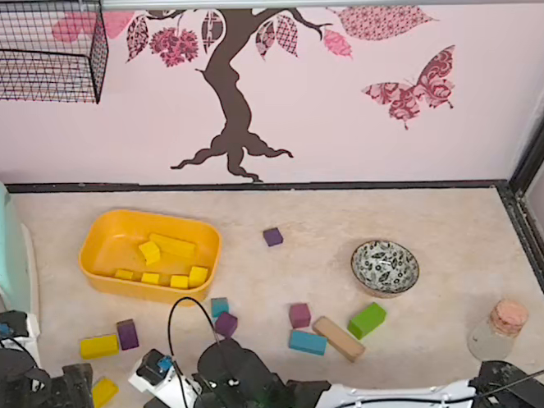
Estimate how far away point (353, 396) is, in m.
0.611
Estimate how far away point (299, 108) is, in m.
1.162
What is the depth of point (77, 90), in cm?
88.7
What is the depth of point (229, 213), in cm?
121.7
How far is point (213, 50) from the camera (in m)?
1.056
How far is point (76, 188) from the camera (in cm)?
127.6
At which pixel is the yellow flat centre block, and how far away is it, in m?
(172, 249), 1.116 m
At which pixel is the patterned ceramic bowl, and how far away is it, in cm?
(381, 267), 108.9 cm
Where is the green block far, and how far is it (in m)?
(371, 319), 1.026 m
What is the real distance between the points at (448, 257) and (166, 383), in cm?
66.7
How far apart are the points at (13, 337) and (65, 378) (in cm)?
7.2
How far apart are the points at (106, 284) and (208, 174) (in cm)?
35.2
